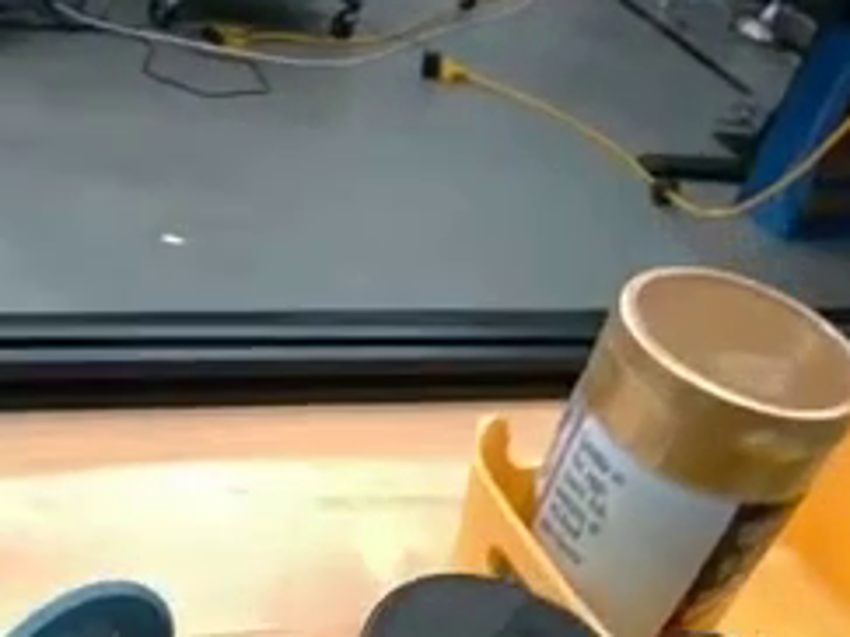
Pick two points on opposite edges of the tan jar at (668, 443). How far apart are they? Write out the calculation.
Physical span ≈ 5.6 cm
Opposite edges: (578, 380), (781, 523)
Span in the image = √((781 − 578)² + (523 − 380)²) = 248 px
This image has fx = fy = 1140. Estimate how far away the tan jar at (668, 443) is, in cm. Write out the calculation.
Depth = focal length × physical span ÷ span in the image = 1140 × 5.6 ÷ 248 = 25.7 cm
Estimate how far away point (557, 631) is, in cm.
17.6
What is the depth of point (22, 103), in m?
2.543
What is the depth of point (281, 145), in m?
2.633
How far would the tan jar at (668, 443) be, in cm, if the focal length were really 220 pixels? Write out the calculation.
Depth = focal length × physical span ÷ span in the image = 220 × 5.6 ÷ 248 = 5.0 cm
